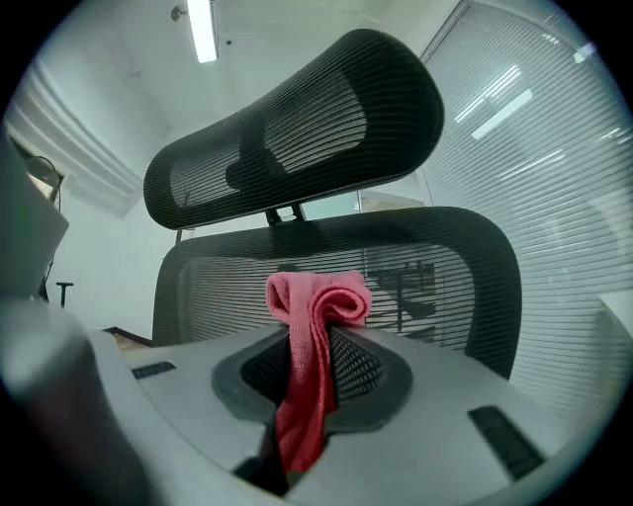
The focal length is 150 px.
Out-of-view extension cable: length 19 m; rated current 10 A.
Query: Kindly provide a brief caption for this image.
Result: A folded cloth hangs in front of a mesh office chair.
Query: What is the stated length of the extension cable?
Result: The extension cable is stated to be 19 m long.
Query: Can you measure the point at (317, 305) to the surface at (385, 216)?
Result: Approx. 12.1 cm.
Query: does the surface at (314, 367) sit closer to the lens than the surface at (224, 152) does
Answer yes or no.
Result: Yes.
Query: The point at (317, 305): less than 5 cm from camera? Answer yes or no.
Result: No.
Query: Please tell me the depth of the surface at (206, 177) as seen from the camera.
Result: Approx. 16.3 cm.
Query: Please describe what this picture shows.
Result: A wide-angle view shows a pinkish-red cloth draped over a dark part of a pale gripper, with a black mesh office chair behind it in a white-walled room with a ribbed or slatted surface on the right.
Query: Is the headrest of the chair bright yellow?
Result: No, it is black.
